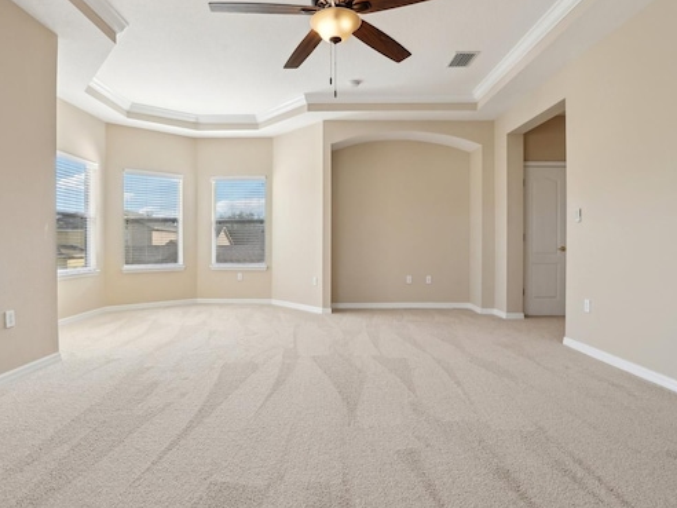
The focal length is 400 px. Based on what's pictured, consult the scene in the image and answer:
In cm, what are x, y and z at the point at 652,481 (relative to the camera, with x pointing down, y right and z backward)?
(97, 134, -179)

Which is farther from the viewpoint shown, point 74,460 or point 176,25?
point 176,25

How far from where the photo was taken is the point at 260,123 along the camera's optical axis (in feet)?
20.6

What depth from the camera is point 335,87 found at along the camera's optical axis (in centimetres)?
499

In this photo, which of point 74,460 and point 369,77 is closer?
point 74,460

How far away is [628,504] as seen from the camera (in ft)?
5.37

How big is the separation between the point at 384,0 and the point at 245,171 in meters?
4.64

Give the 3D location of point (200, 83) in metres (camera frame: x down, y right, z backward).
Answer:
(-2.13, -1.73, -4.90)

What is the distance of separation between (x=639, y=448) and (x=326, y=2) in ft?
10.0

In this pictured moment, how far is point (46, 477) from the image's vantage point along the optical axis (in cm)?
172

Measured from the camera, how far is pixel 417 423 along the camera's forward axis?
2317 mm

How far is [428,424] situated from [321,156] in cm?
443

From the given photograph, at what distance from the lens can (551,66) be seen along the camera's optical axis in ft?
13.6

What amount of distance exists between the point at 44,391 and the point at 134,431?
109cm

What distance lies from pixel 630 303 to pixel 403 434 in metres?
2.38

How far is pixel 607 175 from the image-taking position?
3.61 meters

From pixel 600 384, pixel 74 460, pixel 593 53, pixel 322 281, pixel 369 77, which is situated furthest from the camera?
pixel 322 281

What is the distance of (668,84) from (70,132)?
244 inches

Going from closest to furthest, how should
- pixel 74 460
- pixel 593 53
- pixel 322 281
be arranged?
pixel 74 460
pixel 593 53
pixel 322 281

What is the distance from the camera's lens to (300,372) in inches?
126

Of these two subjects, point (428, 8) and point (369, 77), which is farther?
point (369, 77)

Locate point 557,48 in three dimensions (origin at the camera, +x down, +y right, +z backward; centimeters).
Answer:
(-189, 202, -373)

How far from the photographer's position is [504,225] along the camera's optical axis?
5787 millimetres
